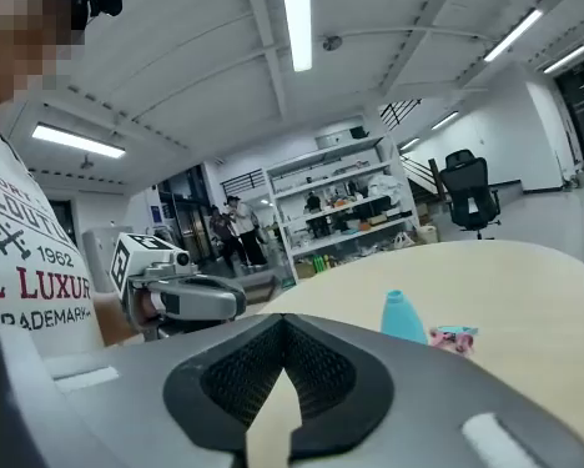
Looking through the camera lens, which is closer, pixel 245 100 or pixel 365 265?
pixel 365 265

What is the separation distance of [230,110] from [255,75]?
719 mm

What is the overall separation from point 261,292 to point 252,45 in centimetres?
308.4

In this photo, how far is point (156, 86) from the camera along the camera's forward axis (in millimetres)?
1365

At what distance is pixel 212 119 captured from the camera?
93.11 inches

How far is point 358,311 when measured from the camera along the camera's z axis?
53.8 centimetres

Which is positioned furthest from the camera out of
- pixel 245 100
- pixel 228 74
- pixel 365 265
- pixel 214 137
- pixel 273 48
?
pixel 214 137

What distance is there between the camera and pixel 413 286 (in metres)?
0.548

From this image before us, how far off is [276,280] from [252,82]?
300.5cm

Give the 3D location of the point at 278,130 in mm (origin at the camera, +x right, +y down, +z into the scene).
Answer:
(-216, -1780, 2940)

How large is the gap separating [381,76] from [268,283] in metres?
3.863

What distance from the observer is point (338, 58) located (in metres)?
1.787

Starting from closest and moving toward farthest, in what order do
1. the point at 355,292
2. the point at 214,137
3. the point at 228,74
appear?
the point at 355,292
the point at 228,74
the point at 214,137

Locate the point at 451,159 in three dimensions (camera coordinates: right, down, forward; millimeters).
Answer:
(1658, -738, 1528)

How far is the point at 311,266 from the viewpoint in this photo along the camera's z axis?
263.3cm

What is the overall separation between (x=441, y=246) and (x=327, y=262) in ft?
6.589

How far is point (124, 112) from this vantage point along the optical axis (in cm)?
146.6

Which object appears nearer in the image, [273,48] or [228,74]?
[273,48]

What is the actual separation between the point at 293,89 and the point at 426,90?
2.698 metres

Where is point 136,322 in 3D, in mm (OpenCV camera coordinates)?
(-165, 99, 158)

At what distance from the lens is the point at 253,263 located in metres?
3.828

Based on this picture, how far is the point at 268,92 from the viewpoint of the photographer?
2187mm
